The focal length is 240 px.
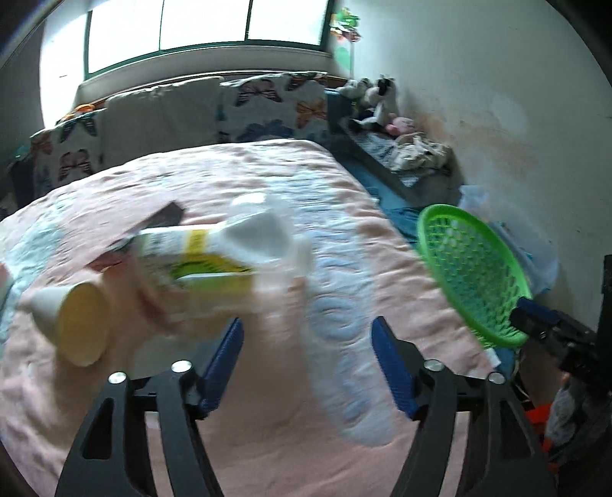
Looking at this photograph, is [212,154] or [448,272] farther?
[448,272]

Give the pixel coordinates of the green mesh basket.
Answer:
(474, 275)

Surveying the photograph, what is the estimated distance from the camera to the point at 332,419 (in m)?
0.150

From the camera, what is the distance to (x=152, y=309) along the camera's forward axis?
0.155 m

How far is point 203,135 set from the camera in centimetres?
86.5

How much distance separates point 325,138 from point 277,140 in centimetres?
76.4

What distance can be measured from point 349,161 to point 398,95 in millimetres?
524

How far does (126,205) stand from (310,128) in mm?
1005

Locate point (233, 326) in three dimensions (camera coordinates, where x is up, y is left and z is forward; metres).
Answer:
(-0.030, 0.033, 0.102)

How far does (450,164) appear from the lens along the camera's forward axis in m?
0.896

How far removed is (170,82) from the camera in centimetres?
99.7

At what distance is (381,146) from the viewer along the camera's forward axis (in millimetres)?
1016

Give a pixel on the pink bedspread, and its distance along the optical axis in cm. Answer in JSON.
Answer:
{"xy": [268, 440], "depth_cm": 13.2}

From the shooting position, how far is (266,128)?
0.951 m

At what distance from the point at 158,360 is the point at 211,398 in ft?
0.436

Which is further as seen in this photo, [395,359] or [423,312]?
[423,312]

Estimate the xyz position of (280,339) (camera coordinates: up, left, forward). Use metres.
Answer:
(-0.067, 0.021, 0.191)

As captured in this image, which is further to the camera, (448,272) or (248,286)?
(448,272)

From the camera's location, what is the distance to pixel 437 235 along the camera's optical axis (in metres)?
0.397
